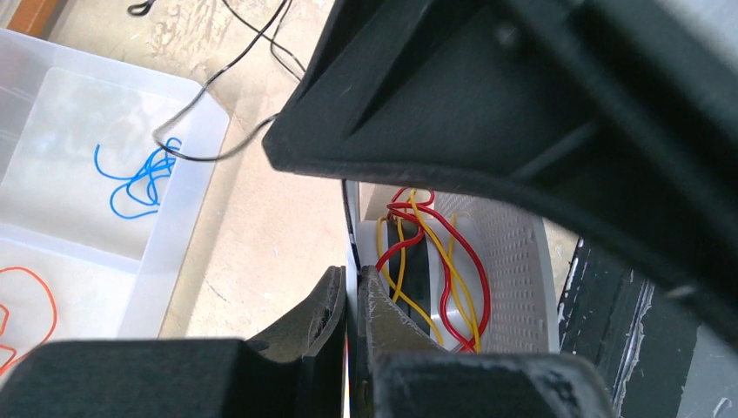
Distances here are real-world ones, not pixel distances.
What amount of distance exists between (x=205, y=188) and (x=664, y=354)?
1.322 ft

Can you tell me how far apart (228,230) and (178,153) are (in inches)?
3.08

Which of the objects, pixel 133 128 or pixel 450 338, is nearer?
pixel 450 338

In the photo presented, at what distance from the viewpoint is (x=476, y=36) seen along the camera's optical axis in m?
0.078

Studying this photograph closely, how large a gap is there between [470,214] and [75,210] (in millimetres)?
325

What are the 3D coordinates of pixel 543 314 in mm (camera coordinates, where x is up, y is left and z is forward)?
(-34, -56, 122)

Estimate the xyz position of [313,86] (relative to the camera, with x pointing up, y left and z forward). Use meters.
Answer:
(0.036, 0.017, 0.106)

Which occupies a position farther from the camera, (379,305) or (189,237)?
(189,237)

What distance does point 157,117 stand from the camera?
32.4 cm

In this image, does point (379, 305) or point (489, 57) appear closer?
point (489, 57)

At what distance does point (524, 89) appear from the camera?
7.1 cm

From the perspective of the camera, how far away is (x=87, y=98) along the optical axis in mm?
324

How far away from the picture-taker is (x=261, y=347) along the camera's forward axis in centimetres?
6.9

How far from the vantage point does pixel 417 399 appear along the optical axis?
0.030m

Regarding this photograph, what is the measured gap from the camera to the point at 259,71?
33.2 cm

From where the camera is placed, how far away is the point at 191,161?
0.924ft

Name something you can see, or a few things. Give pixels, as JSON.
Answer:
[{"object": "orange cable", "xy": [53, 305]}, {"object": "loose black cable", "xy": [214, 159]}, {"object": "clear tray", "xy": [187, 199]}, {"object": "blue cable", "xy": [130, 182]}]
